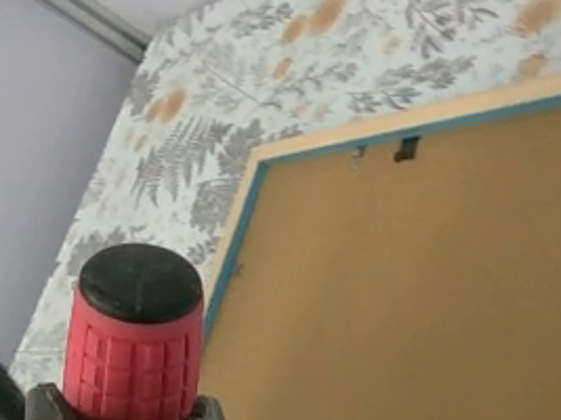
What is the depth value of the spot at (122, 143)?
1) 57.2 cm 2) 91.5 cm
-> 2)
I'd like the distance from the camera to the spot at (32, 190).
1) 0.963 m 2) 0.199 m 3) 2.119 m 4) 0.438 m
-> 1)
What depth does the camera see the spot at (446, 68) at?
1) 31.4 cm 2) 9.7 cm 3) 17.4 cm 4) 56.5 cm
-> 4)
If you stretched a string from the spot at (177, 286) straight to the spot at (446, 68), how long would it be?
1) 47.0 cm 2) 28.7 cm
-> 1)
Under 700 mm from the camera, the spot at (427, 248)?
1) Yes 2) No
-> 1)
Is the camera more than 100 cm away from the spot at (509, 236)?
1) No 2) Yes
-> 1)
